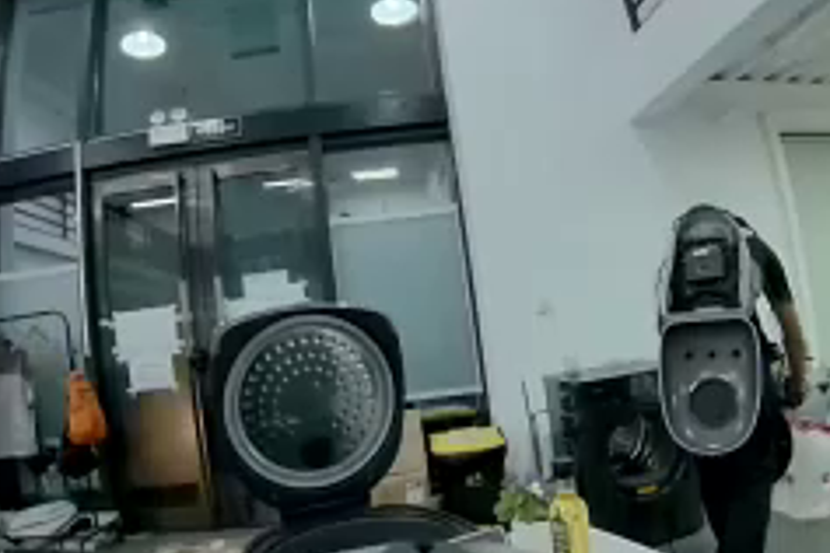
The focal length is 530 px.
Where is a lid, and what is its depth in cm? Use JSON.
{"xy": [309, 407], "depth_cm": 68.0}
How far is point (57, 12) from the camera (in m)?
3.443
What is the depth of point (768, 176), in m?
3.263
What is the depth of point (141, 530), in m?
3.103
